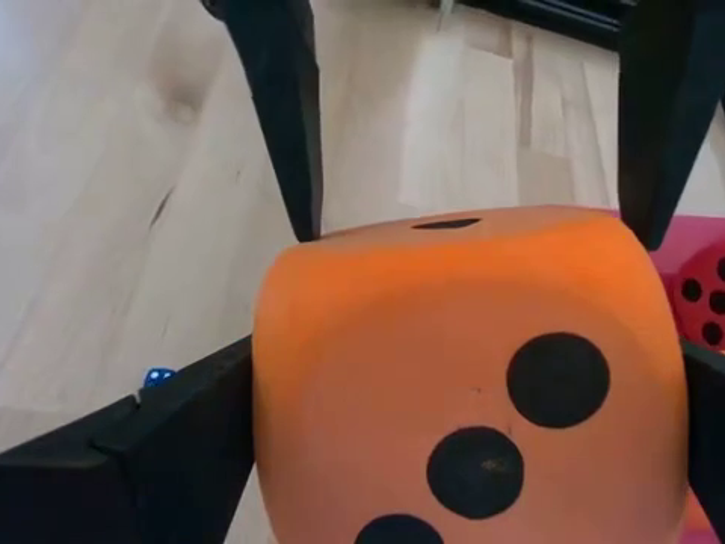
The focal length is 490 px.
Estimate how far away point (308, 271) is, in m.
0.09
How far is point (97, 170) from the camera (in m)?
0.29
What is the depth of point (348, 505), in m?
0.08
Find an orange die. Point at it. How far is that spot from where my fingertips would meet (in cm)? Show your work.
Where the fingertips would meet: pixel (465, 357), depth ≈ 10.9 cm
Orange die: pixel (472, 420), depth ≈ 8.2 cm
Ahead = object depth - fingertip depth = 8.2 - 10.9 = -2.7 cm
Right of the fingertips ≈ -0.2 cm
Down from the fingertips ≈ 0.6 cm
Total distance = √(ahead² + right² + down²) = √((-2.7)² + (-0.2)² + 0.6²) = 2.8 cm
